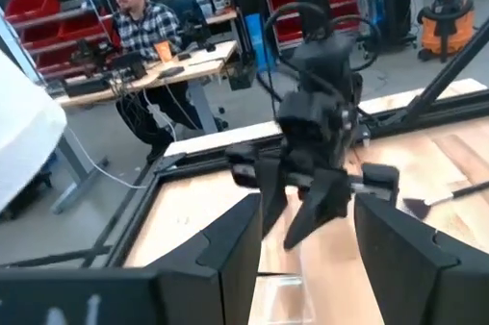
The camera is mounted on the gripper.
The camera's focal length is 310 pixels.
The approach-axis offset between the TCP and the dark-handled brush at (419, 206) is 0.28 m.
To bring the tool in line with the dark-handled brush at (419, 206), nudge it right.
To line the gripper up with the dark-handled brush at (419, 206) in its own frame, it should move 0.18 m to the right and 0.16 m down.
